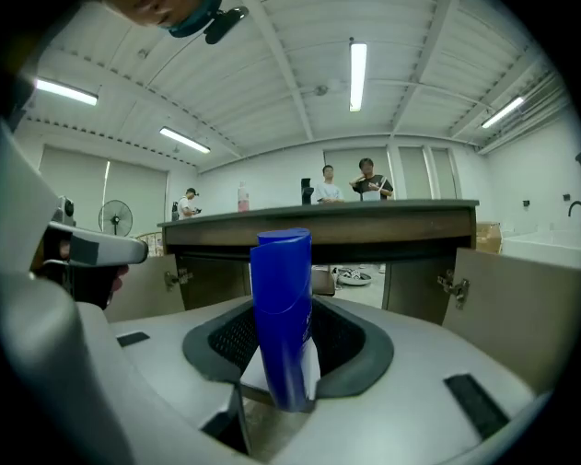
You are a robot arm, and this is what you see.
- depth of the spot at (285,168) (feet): 10
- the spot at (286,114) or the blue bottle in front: blue bottle
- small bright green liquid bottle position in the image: not in the image
